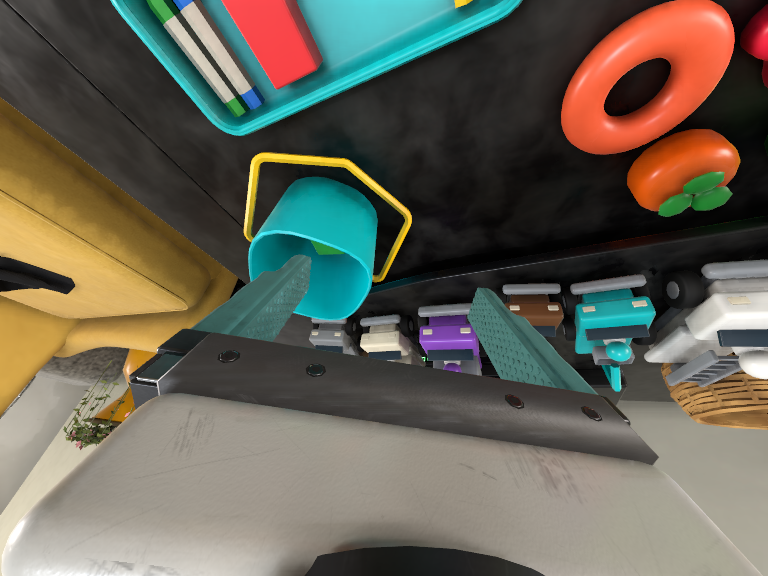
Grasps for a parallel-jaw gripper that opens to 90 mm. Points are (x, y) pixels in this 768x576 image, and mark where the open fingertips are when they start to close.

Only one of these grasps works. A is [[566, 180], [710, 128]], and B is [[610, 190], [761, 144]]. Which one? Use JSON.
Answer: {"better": "B", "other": "slips"}

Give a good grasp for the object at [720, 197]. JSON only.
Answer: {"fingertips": [[614, 193], [757, 140]]}

